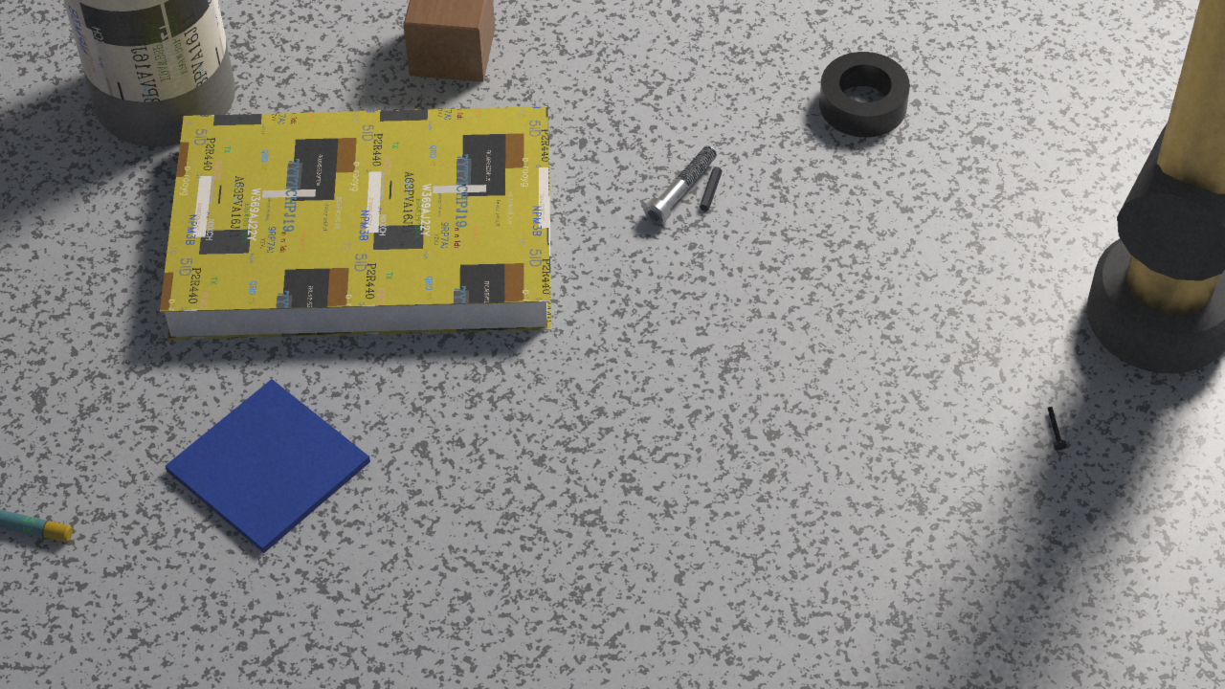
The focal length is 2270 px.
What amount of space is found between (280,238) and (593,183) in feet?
0.63

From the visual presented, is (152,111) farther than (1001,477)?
Yes

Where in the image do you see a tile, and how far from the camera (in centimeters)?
(267, 465), 123.9 centimeters

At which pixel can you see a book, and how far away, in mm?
(360, 224), 1314 mm

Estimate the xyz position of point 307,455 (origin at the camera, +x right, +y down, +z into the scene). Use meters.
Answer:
(-0.167, 0.061, 1.242)

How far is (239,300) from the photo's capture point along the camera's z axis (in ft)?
4.20

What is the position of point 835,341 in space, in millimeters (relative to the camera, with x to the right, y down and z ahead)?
(127, -2, 1292)

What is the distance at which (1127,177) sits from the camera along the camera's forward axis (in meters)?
1.36

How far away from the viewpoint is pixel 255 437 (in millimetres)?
1250

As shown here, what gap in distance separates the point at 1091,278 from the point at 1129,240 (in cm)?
10.7

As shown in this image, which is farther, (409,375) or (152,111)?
(152,111)

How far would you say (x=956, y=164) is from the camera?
54.02 inches

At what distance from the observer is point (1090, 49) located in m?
1.43

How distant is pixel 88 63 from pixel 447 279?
0.858 ft

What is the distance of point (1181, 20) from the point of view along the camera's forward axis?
56.81 inches

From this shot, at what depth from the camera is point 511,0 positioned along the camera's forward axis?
1.46 m

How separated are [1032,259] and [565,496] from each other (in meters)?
0.32

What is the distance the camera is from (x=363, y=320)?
1291 millimetres

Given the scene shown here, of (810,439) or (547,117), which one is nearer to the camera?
(810,439)
